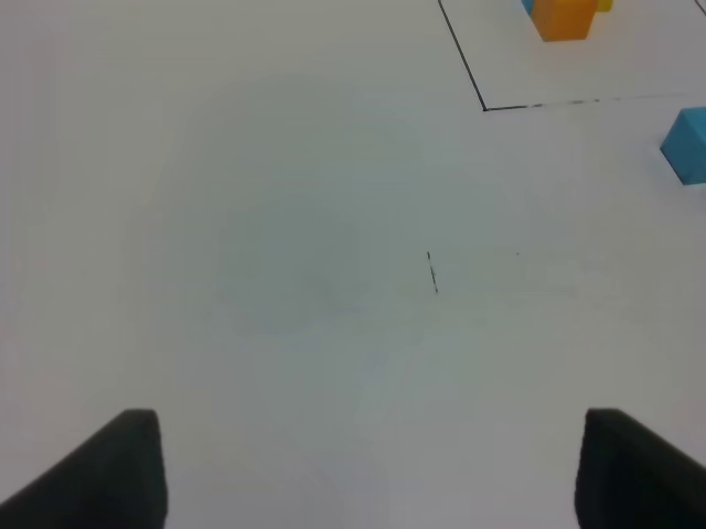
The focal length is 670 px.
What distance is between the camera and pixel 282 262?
1.440 ft

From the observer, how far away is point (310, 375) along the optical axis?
392 mm

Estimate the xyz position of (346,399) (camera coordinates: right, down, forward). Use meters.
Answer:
(-0.007, 0.075, 0.383)

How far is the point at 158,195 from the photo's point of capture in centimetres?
46.9

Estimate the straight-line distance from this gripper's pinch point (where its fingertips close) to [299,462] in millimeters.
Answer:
251

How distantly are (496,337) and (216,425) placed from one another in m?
0.174

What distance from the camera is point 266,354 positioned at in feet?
1.308

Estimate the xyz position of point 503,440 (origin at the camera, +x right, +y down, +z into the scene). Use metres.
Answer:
(0.080, 0.095, 0.373)

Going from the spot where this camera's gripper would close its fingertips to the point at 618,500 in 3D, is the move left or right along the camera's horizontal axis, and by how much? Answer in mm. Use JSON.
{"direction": "right", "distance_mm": 35}

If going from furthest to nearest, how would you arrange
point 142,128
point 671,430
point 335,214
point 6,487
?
point 142,128 → point 335,214 → point 671,430 → point 6,487

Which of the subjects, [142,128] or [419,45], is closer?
[142,128]

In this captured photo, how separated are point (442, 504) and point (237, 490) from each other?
0.351ft

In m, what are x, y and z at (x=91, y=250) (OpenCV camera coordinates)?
(-0.174, -0.012, 0.438)

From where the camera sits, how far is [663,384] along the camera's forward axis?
0.398m

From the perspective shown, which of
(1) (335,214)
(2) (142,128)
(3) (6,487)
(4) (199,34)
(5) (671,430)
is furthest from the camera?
(4) (199,34)

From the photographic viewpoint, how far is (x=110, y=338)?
15.77 inches

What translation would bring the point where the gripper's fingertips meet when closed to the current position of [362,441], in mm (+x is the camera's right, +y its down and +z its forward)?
(-2, 65, 246)

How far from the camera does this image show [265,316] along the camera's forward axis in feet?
1.359

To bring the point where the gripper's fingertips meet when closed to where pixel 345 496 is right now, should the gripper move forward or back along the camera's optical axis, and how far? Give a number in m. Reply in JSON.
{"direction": "forward", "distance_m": 0.228}

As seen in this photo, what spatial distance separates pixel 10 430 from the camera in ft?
1.196

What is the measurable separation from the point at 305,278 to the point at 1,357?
7.17 inches

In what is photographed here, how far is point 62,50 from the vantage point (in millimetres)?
558

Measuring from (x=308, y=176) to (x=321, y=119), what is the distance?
6.2 cm

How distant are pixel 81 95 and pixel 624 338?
1.424ft

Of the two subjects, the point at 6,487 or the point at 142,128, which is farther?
the point at 142,128

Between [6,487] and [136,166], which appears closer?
[6,487]

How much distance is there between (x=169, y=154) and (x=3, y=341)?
17.3 cm
